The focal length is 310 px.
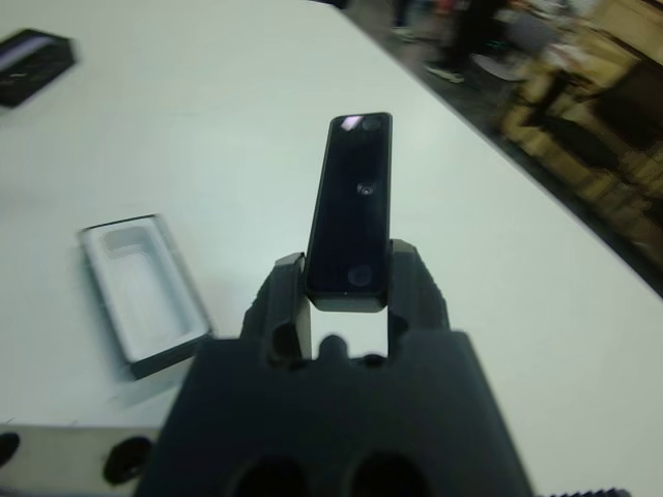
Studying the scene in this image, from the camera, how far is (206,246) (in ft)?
0.808

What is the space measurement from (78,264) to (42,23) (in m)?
0.396

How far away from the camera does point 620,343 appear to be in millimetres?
331

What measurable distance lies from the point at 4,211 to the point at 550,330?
1.554ft

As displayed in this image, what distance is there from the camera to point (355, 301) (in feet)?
0.345

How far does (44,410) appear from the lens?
0.518 ft

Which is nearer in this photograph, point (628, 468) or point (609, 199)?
point (628, 468)

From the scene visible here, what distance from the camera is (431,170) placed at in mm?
427

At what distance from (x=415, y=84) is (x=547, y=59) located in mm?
2353

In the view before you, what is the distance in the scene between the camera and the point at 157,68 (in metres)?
0.373

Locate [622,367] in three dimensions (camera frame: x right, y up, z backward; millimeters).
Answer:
(287, -104, -309)

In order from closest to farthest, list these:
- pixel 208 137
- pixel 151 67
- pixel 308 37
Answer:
pixel 208 137, pixel 151 67, pixel 308 37

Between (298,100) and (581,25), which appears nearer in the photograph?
(298,100)

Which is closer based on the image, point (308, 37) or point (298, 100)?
point (298, 100)

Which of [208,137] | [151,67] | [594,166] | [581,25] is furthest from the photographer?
[581,25]

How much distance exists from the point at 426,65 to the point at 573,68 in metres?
1.212

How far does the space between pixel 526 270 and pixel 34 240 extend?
452mm

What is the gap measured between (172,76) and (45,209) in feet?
0.792

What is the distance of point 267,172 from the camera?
32.1 centimetres

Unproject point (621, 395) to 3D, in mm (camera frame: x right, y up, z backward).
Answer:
(266, -123, -286)

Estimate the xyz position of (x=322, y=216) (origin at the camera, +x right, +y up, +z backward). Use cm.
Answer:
(-0.7, 1.9, -11.7)

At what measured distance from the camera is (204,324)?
18.9 cm

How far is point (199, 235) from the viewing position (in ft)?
0.822
